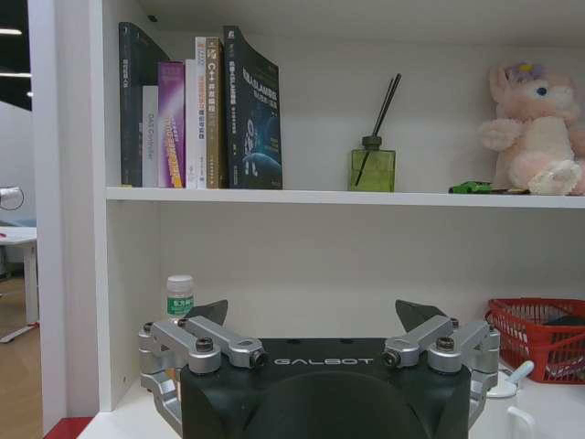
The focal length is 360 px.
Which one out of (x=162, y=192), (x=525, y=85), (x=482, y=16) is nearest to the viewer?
(x=162, y=192)

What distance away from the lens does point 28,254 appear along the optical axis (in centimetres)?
276.4

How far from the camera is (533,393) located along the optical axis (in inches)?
24.57

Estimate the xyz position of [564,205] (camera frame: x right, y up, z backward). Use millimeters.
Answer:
(301, 22, -397)

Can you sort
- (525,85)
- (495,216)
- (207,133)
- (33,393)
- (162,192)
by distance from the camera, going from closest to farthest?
(162,192) < (207,133) < (525,85) < (495,216) < (33,393)

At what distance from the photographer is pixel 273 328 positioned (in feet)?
2.594

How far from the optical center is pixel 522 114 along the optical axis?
0.690m

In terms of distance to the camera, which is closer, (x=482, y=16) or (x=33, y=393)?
(x=482, y=16)

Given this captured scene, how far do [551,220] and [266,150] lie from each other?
650 mm

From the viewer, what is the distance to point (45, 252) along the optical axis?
2.486ft

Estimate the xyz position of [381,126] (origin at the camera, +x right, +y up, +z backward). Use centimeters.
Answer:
(18.7, 20.8, -76.4)

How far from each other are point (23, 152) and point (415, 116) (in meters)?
5.290

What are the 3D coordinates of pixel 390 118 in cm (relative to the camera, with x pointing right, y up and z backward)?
(20.6, 22.5, -76.2)

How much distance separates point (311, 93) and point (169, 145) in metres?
0.323

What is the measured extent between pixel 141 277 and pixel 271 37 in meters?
0.536

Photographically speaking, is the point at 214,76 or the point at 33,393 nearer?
the point at 214,76

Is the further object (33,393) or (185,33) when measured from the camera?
(33,393)

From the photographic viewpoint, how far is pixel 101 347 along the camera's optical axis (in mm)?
536

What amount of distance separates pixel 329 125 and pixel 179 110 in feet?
1.034

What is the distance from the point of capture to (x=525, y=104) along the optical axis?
684 mm

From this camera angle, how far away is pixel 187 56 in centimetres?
69.3

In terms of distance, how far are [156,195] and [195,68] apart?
0.212m

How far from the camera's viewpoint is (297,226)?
773 mm
